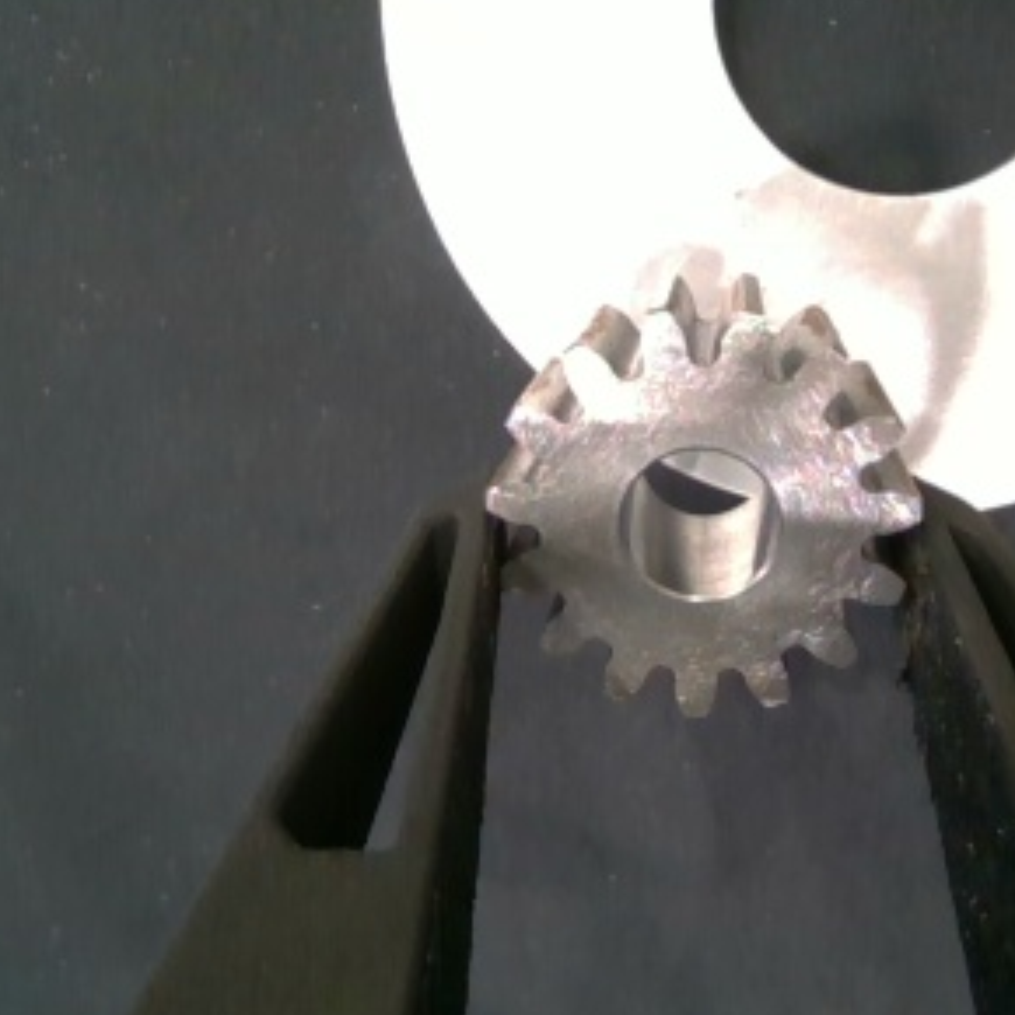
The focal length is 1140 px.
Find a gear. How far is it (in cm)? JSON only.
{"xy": [719, 393], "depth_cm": 10.9}
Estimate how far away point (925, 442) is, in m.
0.155
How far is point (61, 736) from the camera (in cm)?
18.1
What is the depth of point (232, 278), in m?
0.162
